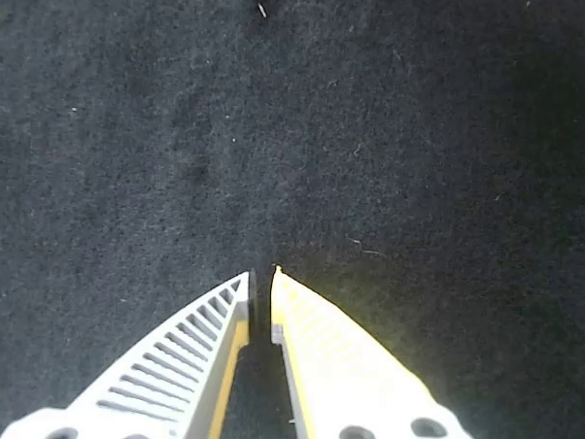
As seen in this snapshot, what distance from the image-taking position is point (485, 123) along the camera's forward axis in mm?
144

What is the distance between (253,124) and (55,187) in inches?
2.67

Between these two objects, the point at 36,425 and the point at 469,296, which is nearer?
the point at 36,425

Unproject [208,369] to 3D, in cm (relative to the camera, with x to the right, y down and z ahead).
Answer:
(-1.7, 3.1, 9.0)

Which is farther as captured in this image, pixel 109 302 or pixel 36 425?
pixel 109 302

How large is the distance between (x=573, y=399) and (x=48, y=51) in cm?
20.0

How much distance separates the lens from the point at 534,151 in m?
0.14

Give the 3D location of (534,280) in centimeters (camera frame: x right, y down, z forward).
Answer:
(7.4, 1.9, 13.9)

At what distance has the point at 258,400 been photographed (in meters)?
0.14

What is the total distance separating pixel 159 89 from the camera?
145 mm

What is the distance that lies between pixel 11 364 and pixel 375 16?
0.534 ft

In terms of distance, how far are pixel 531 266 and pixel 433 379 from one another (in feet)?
0.15

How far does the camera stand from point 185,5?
146 mm

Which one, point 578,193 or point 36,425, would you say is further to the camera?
point 578,193

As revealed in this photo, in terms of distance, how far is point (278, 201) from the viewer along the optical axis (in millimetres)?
141

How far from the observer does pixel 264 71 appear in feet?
0.48

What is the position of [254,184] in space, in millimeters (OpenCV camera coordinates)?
(-12, -11, 142)

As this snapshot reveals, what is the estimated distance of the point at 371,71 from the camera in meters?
0.14

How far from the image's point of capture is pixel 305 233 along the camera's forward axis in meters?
0.14

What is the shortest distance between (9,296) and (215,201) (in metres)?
0.07

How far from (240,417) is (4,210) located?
0.331 feet
